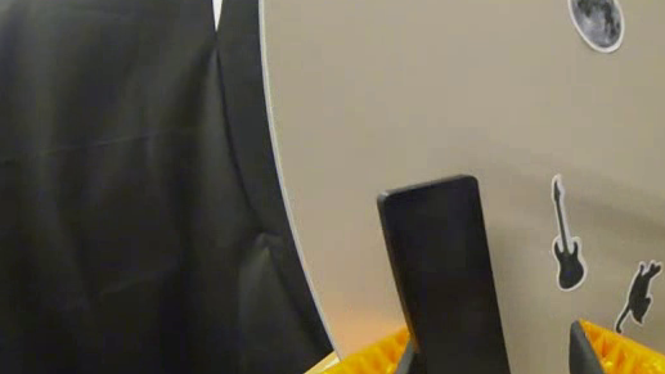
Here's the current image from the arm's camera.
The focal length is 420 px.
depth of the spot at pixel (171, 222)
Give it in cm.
113.5 centimeters.
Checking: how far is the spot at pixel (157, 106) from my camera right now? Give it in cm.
115.3 centimeters.
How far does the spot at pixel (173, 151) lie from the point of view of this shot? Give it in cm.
117.5 centimeters.
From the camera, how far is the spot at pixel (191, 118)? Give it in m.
1.233 meters.
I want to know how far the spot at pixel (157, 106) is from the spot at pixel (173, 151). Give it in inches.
6.0 inches.
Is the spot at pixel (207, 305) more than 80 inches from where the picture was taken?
No.
